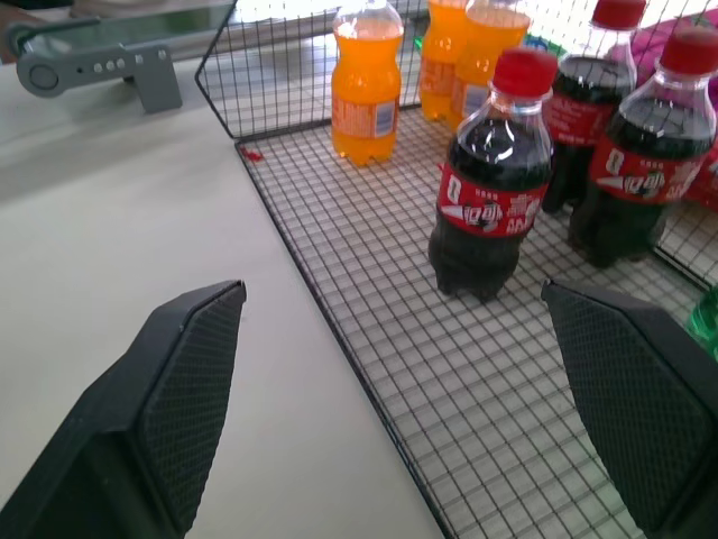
Between point [530, 67] and point [267, 201], what's closest to the camera?
Point [530, 67]

From the camera's point of view, how much farther is point [266, 193] than point [606, 283]?
Approx. 67 mm

How far from the camera would you say point [158, 139] is?
Approx. 445 mm

please estimate depth for point [295, 163]
Approx. 425 mm

distance camera point [324, 478]
Approx. 220 mm

